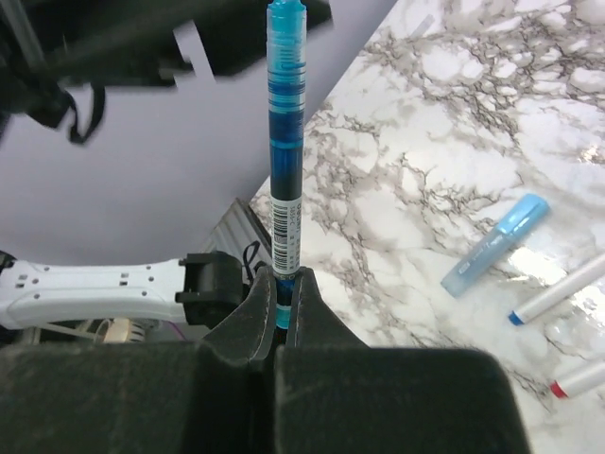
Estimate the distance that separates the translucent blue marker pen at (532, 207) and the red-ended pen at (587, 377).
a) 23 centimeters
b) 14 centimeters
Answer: b
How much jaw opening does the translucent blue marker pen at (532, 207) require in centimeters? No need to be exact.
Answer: 2 centimeters.
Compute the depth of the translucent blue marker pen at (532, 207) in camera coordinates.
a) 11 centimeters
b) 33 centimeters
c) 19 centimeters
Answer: b
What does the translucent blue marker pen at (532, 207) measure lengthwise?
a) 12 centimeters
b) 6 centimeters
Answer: a
